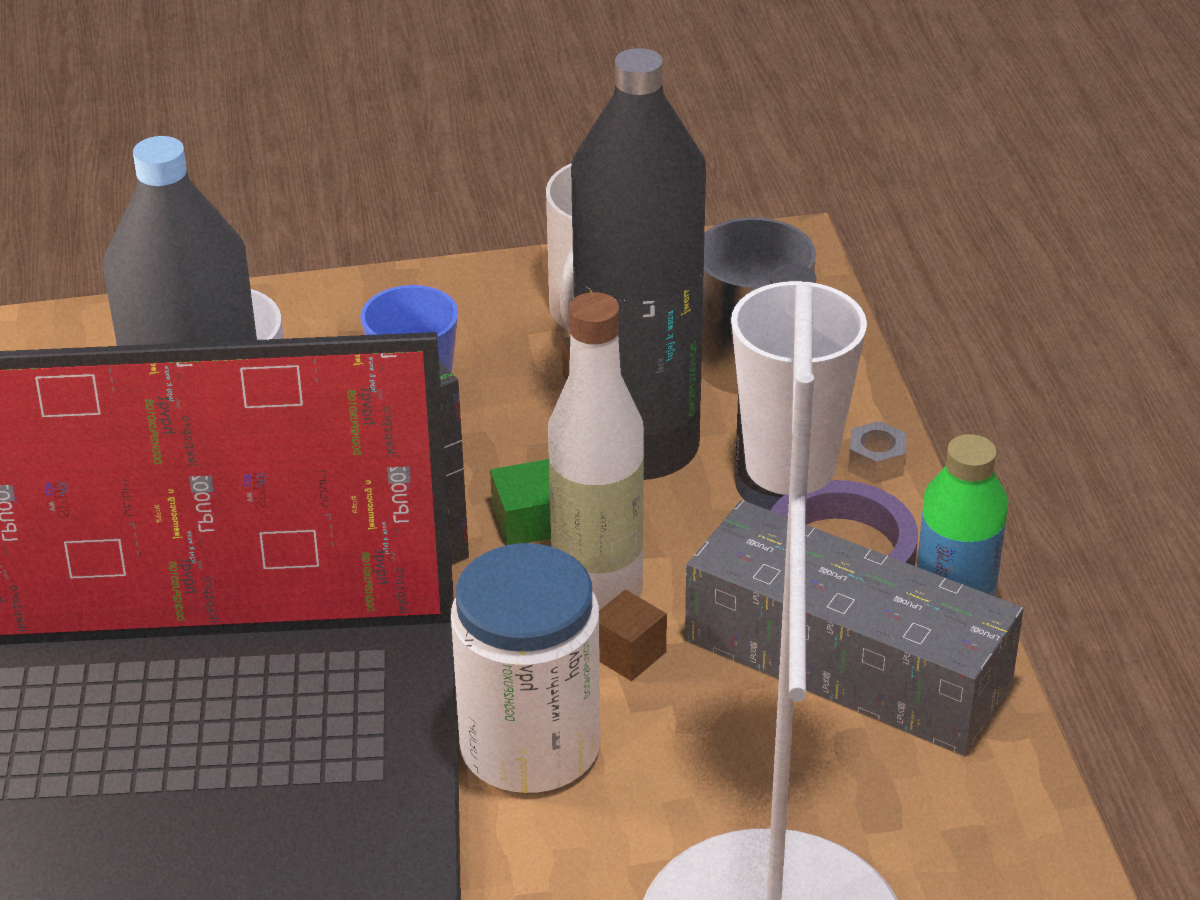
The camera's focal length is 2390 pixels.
depth at the bottle seen at (646, 252) (centimeters) = 155
depth at the jar seen at (527, 667) (centimeters) = 137
depth at the box seen at (858, 627) (centimeters) = 146
depth at pixel (1011, 585) (centimeters) = 269
depth at pixel (759, 734) (centimeters) = 148
depth at pixel (197, 412) (centimeters) = 144
